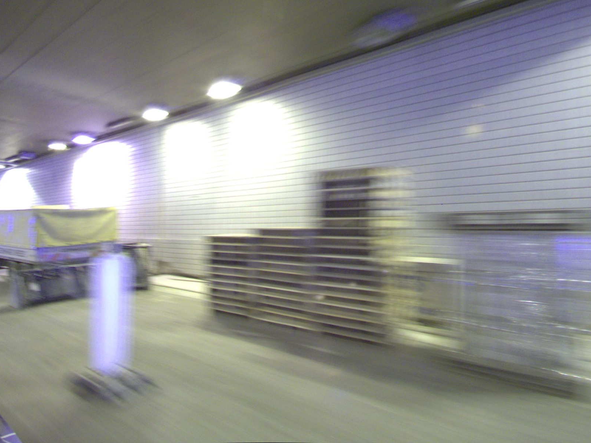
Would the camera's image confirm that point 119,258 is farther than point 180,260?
No

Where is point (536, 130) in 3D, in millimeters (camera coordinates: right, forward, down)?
(3226, 5182, -1188)

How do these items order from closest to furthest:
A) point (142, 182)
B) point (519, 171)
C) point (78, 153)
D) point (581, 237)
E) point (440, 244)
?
point (581, 237)
point (519, 171)
point (440, 244)
point (142, 182)
point (78, 153)

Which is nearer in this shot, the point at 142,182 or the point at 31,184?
the point at 142,182

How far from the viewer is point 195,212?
9329 mm

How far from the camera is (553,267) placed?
3.43 metres

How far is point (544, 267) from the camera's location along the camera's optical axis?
3436 millimetres

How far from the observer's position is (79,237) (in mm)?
8506

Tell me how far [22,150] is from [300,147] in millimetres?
12553

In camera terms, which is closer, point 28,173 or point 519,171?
point 519,171

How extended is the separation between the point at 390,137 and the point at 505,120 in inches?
65.3

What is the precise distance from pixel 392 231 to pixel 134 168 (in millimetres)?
9095

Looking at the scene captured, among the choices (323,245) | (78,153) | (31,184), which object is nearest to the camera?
(323,245)

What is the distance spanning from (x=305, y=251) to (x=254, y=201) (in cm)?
306

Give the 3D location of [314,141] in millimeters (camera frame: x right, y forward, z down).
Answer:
(353, 7277, -1533)

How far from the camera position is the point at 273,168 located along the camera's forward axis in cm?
785

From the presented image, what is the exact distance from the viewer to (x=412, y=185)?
20.2 feet

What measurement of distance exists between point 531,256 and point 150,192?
9.59 metres

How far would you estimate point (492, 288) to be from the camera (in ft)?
17.7

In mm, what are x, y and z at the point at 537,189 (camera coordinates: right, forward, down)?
(3236, 5186, -420)

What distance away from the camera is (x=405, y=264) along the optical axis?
460 cm

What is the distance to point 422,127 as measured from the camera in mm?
6067

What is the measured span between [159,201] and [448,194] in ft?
25.1
